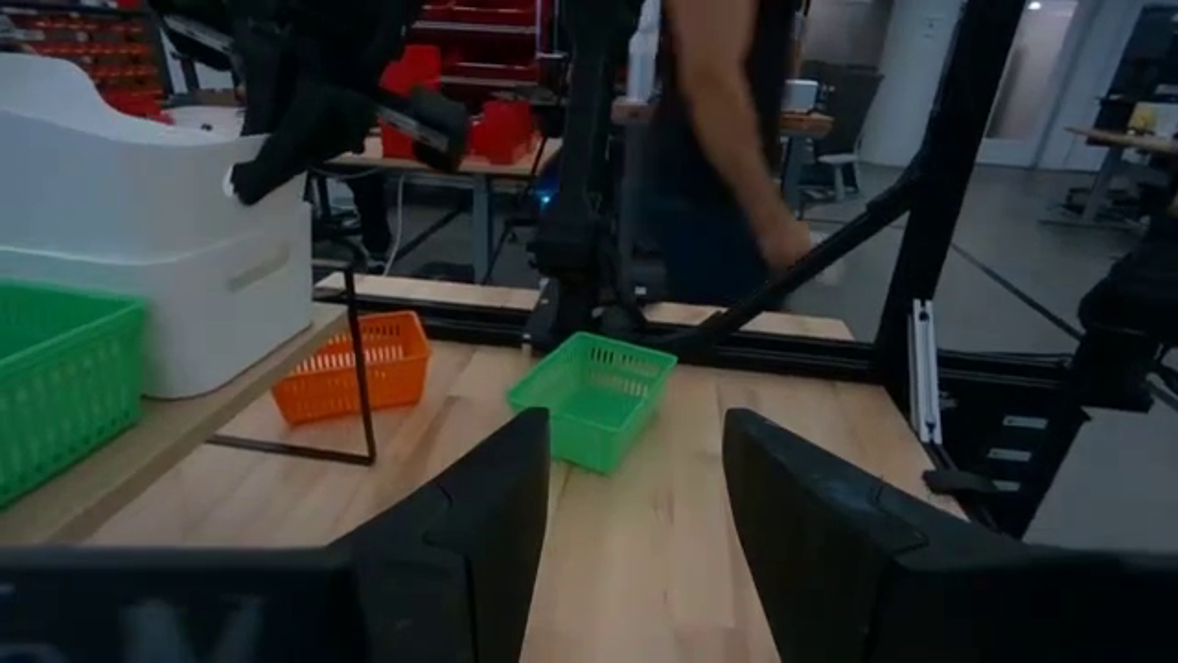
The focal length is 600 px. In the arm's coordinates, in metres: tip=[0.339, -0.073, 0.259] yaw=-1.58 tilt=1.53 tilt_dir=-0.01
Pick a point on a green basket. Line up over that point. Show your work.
Green basket: pixel (76, 407)
Going straight down, the gripper lands: below the image
Offset right in the image ≈ -0.237 m
Offset up in the image ≈ 0.138 m
Image right, in the arm's axes = (cos(yaw), sin(yaw)) = (cos(-1.58), sin(-1.58)) = (-0.009, -1.000)
Image up, in the arm's axes = (-sin(yaw), cos(yaw)) = (1.000, -0.009)
Move = offset right × image right + offset up × image up = -0.237 × (-0.009, -1.000) + 0.138 × (1.000, -0.009) = (0.140, 0.236) m
Goal = tip + move = (0.339, -0.073) + (0.140, 0.236) = (0.479, 0.163) m
Length of the move = √(0.140² + 0.236²) = 0.274 m
Lined up to begin with (within 0.02 m)? 0.274 ≥ 0.02, so no
